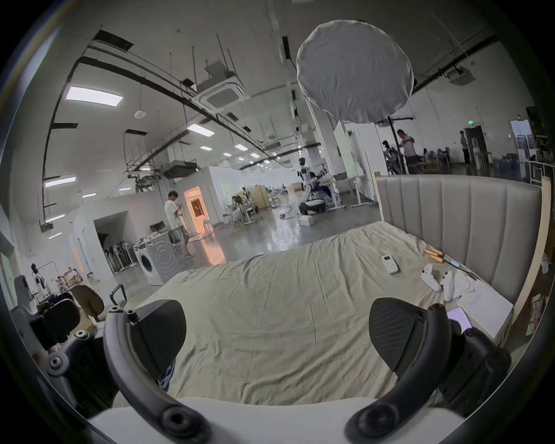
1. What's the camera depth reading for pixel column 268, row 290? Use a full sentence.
The camera is separated from pixel column 268, row 290 by 0.77m.
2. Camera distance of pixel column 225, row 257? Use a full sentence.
As far as I can tell, pixel column 225, row 257 is 3.11m from the camera.
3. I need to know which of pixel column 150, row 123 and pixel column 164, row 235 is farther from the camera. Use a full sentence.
Between pixel column 150, row 123 and pixel column 164, row 235, the more distant from the lens is pixel column 150, row 123.
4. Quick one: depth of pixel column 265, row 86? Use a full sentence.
Looking through the camera, pixel column 265, row 86 is about 4.98m away.
